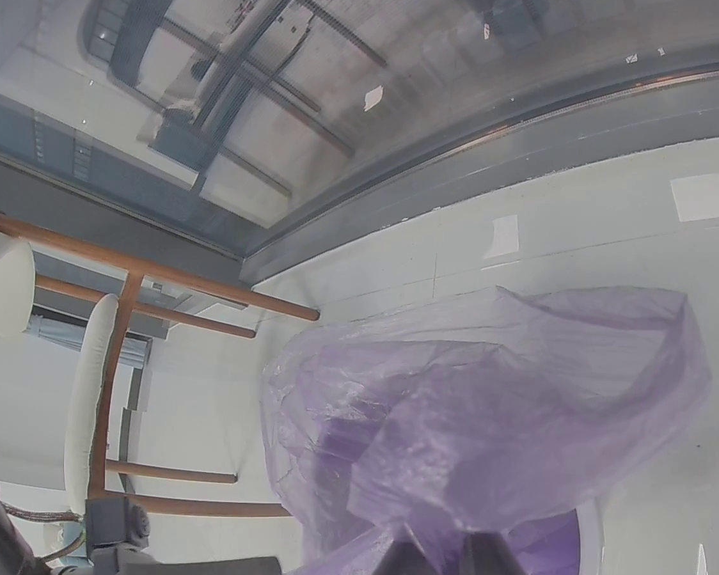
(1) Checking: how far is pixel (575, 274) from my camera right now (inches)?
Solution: 14.3 in
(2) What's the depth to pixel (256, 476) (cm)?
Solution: 79.9 cm
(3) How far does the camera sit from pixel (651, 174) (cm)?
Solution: 32.1 cm
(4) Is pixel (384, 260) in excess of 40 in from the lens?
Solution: No
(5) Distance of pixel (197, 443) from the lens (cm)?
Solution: 119.7 cm
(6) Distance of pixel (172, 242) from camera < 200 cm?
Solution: Yes
